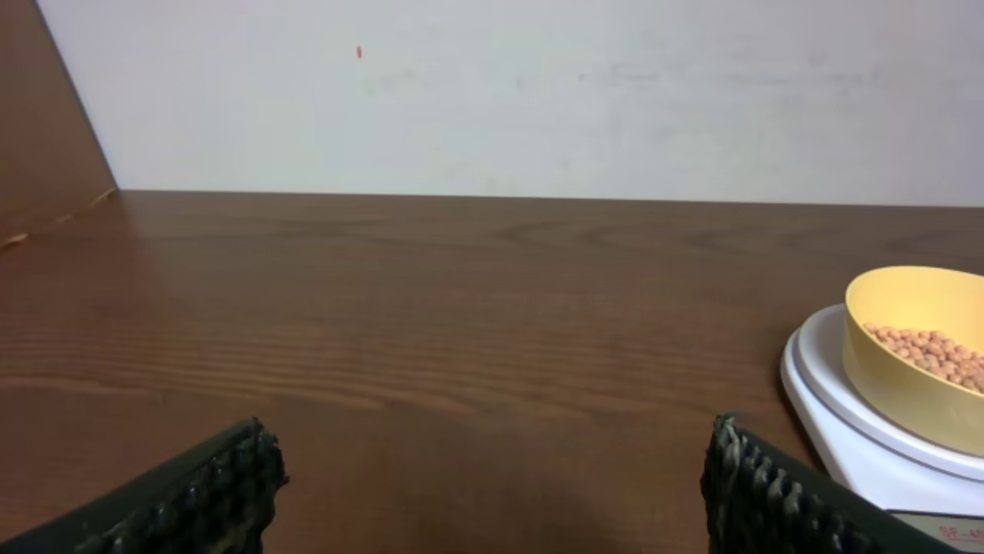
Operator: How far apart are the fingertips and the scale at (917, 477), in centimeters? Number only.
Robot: 26.8
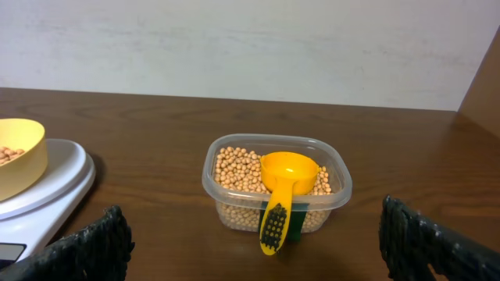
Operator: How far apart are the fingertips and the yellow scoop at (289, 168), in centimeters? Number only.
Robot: 21.4
